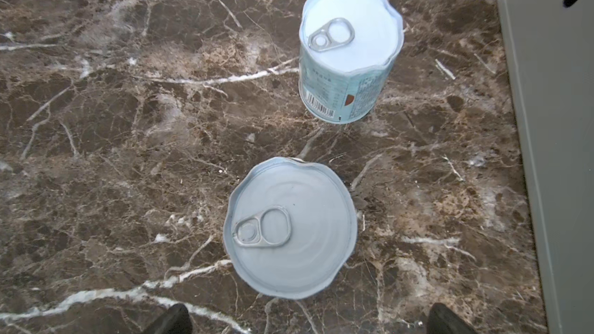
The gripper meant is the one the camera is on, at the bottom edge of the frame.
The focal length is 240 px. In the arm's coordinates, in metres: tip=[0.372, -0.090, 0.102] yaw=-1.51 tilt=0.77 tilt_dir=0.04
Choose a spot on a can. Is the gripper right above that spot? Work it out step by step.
Can: pixel (290, 229)
Spot straight below the gripper: (303, 306)
Gap right in the image ≈ -0.008 m
Gap up in the image ≈ 0.038 m
Image right, in the arm's axes = (cos(yaw), sin(yaw)) = (cos(-1.51), sin(-1.51)) = (0.061, -0.998)
Image up, in the arm's axes = (-sin(yaw), cos(yaw)) = (0.998, 0.061)
Move = gap right × image right + gap up × image up = -0.008 × (0.061, -0.998) + 0.038 × (0.998, 0.061) = (0.037, 0.010) m
Goal = tip + move = (0.372, -0.090) + (0.037, 0.010) = (0.409, -0.080) m
Length of the move = √(0.037² + 0.010²) = 0.038 m
Lined up (within 0.02 m)? 0.038 ≥ 0.02, so no
